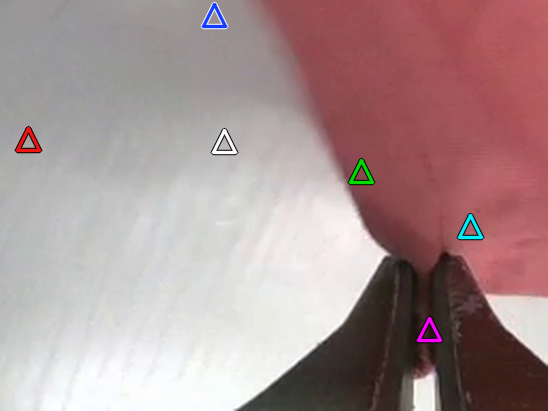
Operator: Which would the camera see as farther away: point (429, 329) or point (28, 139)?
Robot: point (28, 139)
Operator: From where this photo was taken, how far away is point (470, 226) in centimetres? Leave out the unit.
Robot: 20.4
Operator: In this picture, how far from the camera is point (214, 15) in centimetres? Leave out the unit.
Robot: 17.0
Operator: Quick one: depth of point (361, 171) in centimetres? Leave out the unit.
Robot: 19.2
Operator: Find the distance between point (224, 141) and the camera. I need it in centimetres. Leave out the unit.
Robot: 18.2
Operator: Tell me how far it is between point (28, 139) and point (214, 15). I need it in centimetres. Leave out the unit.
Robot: 4.3
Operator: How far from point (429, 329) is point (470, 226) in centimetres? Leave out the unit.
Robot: 9.5
